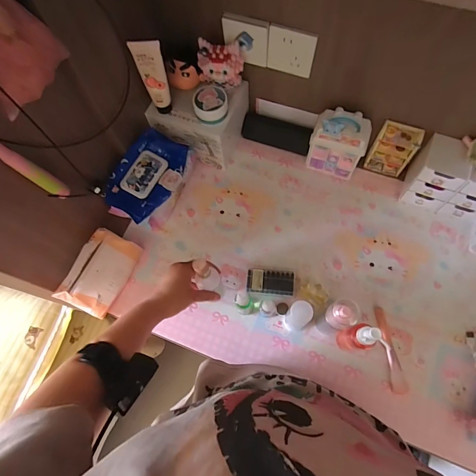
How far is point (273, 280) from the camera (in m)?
0.665
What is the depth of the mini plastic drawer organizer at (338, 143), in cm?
71.2
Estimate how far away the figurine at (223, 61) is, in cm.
65.1
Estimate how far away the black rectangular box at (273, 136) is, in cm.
78.6
